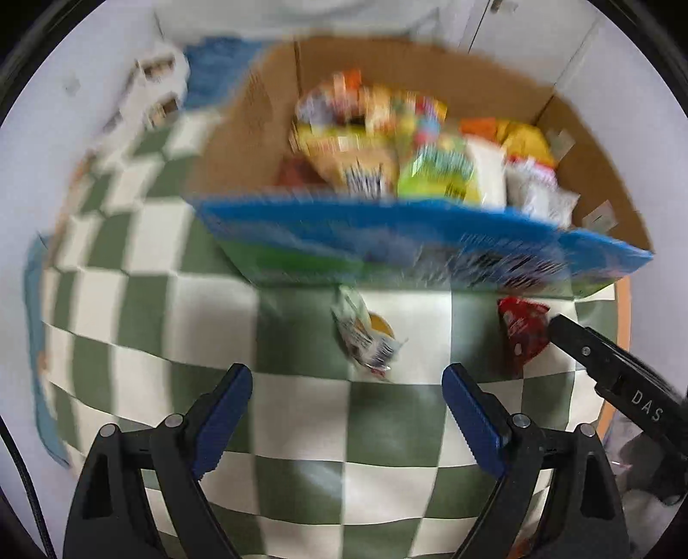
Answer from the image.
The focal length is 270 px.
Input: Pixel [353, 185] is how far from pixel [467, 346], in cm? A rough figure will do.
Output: 14 cm
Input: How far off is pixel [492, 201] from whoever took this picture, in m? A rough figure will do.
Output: 0.17 m
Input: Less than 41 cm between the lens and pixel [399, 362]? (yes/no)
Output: yes
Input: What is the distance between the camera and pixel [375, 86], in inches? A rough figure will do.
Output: 9 in
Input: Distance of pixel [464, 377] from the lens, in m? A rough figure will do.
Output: 0.09 m
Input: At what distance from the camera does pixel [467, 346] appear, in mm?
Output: 180 mm
